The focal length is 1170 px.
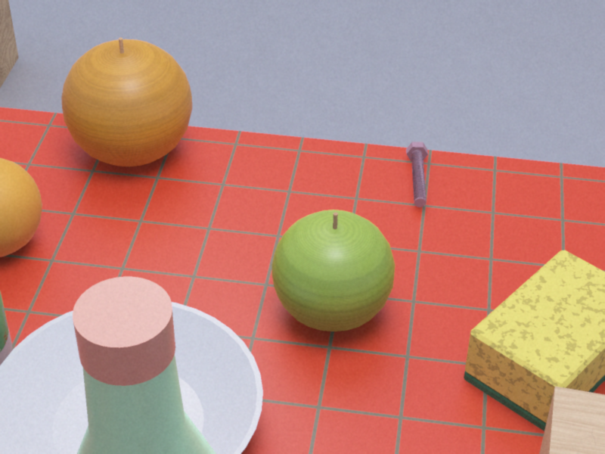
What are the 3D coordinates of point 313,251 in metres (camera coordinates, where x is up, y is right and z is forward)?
(-0.013, 0.006, 0.629)

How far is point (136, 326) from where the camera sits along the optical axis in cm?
35.0

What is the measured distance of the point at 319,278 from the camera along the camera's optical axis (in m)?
0.62

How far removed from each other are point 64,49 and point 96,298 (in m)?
2.24

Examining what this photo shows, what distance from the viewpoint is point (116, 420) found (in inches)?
14.40

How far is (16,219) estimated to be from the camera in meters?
0.68

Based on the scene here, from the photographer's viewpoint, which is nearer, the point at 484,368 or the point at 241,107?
the point at 484,368

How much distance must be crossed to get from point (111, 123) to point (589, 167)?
12.42 inches

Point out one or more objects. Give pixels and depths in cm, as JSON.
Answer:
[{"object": "bolt", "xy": [417, 171], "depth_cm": 76.1}]

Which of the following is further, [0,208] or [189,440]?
[0,208]

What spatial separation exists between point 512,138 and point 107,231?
1.67 metres

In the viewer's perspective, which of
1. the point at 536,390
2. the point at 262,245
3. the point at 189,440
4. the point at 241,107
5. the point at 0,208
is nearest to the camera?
the point at 189,440

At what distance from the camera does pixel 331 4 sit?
105.13 inches

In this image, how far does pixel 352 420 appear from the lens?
61.8 centimetres

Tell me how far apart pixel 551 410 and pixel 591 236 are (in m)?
0.20

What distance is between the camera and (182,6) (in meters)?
2.66

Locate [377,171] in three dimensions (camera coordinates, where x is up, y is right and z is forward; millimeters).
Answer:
(37, 50, 776)

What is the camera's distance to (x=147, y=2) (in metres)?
2.67
